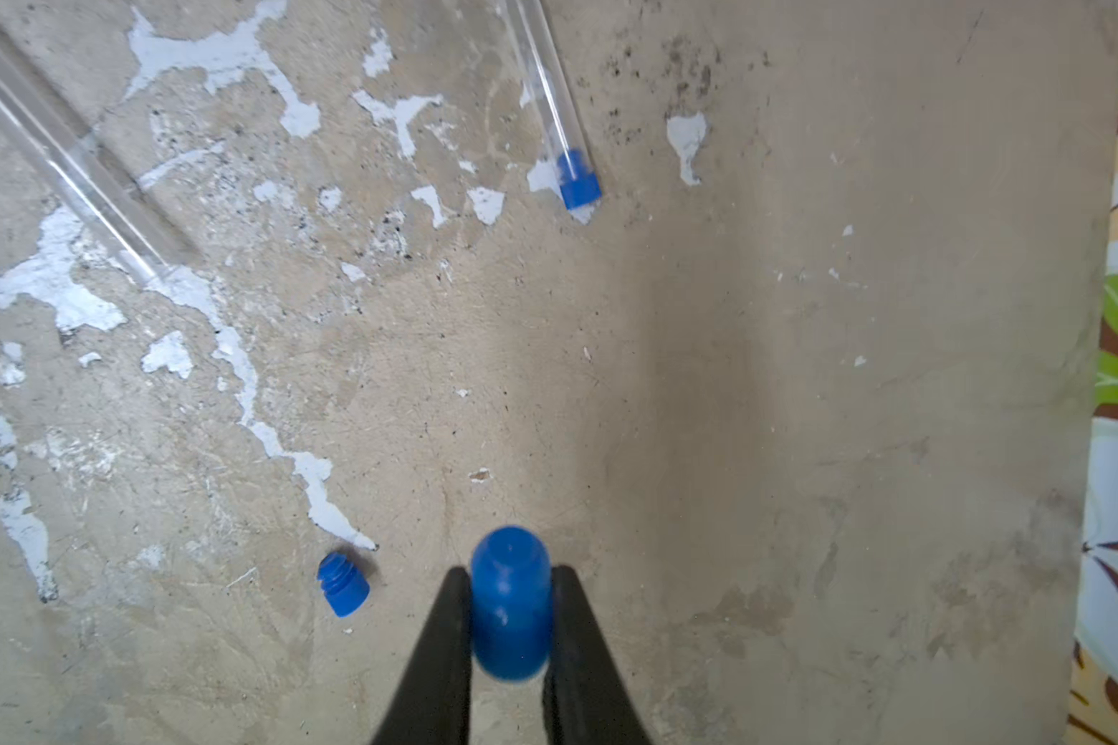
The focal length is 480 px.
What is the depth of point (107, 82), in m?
0.15
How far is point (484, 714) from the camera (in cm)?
24.0
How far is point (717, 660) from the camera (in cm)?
28.2
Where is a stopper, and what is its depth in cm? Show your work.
Location: (511, 608)
Edge pixels: (472, 603), (552, 603)
Size in the image = 552 − 472 = 80 px
Actual size ≈ 1.4 cm
Depth = focal length × actual size ÷ size in the image = 480 × 1.4 ÷ 80 = 8.4 cm
